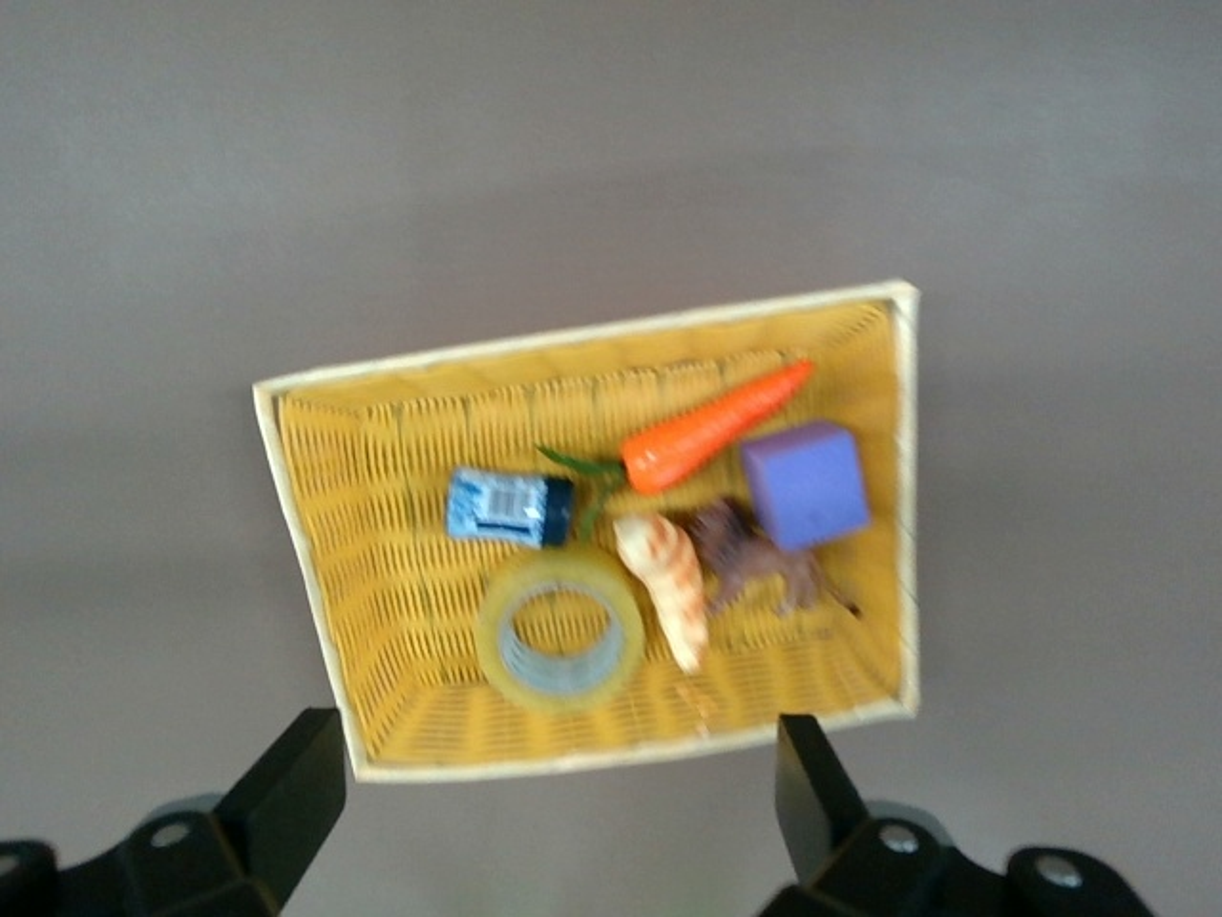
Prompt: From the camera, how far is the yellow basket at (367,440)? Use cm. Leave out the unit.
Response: 49.5

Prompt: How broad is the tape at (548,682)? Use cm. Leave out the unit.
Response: 11.1

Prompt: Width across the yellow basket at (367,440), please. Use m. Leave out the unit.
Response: 0.384

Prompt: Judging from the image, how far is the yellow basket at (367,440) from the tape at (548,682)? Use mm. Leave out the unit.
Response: 209

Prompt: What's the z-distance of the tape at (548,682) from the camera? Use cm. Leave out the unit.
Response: 51.9

